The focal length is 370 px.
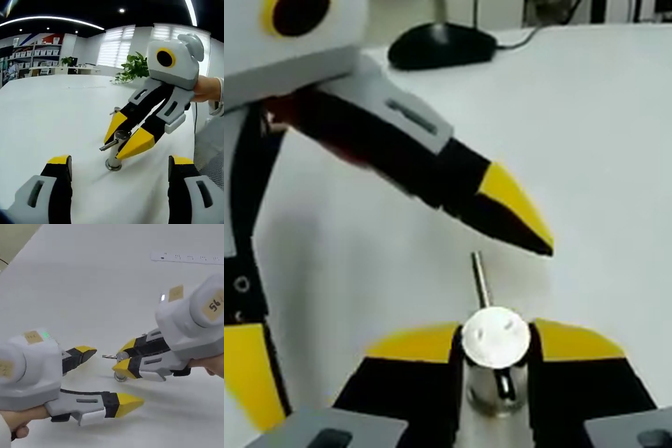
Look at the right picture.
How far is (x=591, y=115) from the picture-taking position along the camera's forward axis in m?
0.265

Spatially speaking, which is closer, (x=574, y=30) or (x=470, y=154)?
(x=470, y=154)

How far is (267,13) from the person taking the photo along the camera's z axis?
0.311ft

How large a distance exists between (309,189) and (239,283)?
0.147 m

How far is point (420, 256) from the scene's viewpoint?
199 millimetres

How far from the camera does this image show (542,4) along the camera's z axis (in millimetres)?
1872

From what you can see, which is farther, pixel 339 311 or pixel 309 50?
pixel 339 311

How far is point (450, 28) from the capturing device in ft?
1.129

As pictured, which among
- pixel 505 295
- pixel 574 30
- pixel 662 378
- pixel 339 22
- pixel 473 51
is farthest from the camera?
pixel 574 30

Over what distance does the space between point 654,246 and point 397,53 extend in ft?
0.954

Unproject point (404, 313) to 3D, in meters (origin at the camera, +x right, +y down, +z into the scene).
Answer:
(-0.021, 0.044, 0.178)

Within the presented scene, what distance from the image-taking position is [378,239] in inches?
8.27

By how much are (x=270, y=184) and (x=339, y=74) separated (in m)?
0.138

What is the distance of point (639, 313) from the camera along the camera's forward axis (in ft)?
0.524

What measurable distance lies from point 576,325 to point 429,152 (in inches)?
4.05

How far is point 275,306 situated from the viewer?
0.610 feet

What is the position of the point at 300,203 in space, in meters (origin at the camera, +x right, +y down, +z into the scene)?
(-0.098, -0.011, 0.235)

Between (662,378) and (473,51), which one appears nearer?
(662,378)

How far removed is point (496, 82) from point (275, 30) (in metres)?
0.239

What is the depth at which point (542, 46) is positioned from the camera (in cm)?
35.3

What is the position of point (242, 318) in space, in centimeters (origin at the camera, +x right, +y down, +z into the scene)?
(-6.3, 3.1, 10.1)

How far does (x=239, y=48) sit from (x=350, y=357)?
0.137 metres

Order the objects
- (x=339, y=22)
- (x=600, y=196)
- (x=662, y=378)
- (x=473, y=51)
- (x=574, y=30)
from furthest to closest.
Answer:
(x=574, y=30)
(x=473, y=51)
(x=600, y=196)
(x=662, y=378)
(x=339, y=22)
